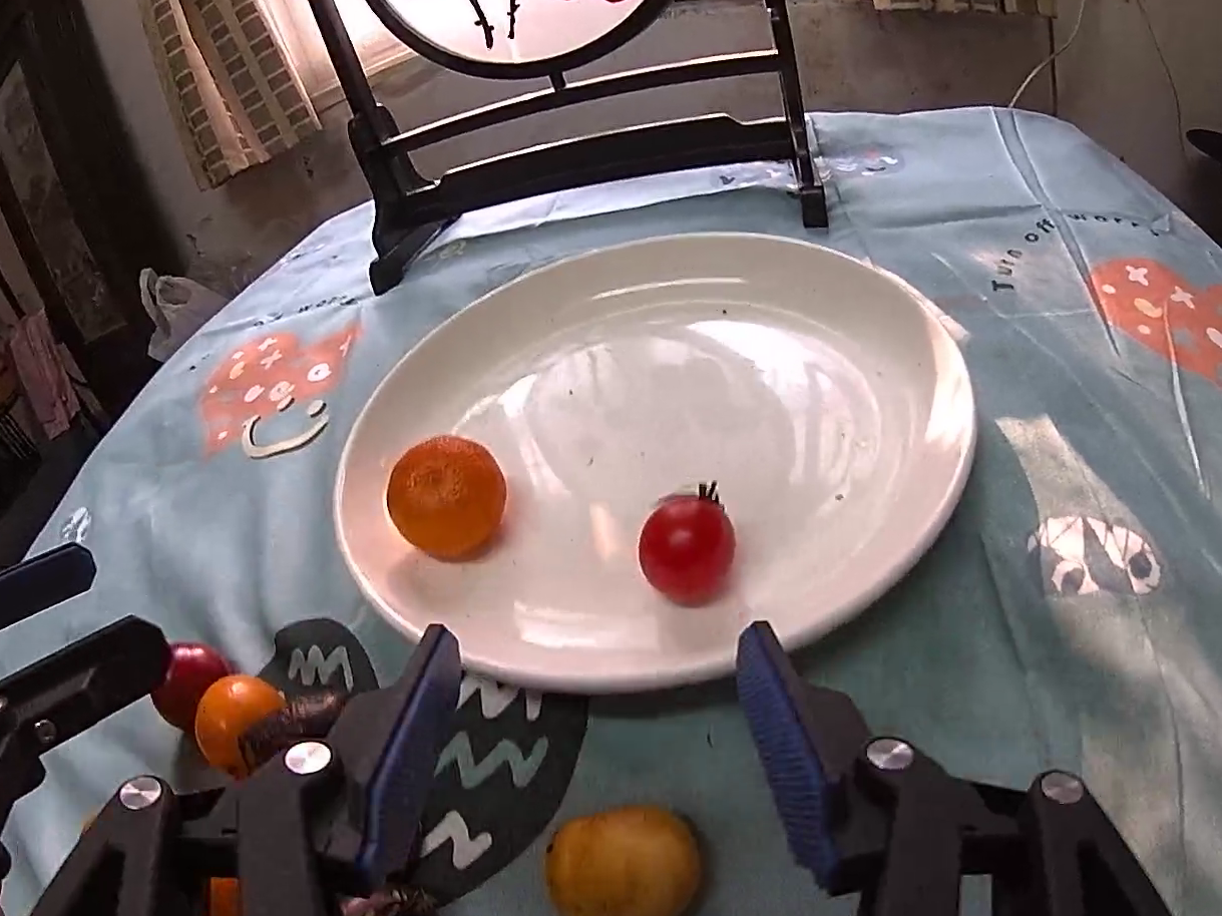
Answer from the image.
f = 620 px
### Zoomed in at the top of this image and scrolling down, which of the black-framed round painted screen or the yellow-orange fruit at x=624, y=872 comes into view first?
the black-framed round painted screen

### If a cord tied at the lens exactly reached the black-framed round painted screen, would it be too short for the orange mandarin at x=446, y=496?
no

